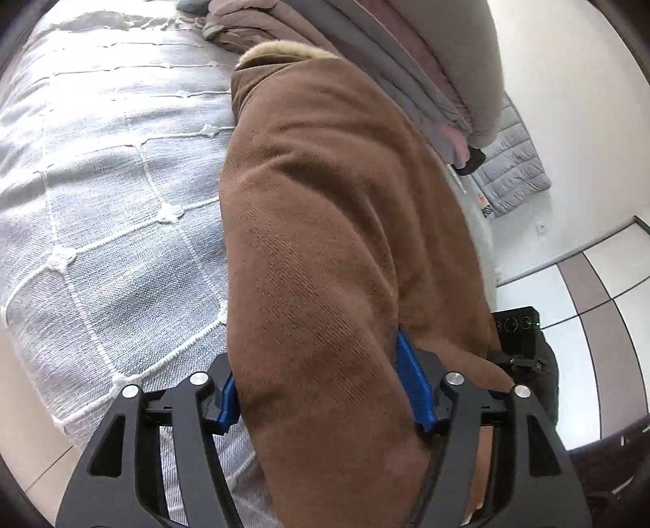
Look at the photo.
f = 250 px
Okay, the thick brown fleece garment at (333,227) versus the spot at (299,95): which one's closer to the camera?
the thick brown fleece garment at (333,227)
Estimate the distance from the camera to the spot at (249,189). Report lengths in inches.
3.9 in
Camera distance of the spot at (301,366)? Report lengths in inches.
2.9 in
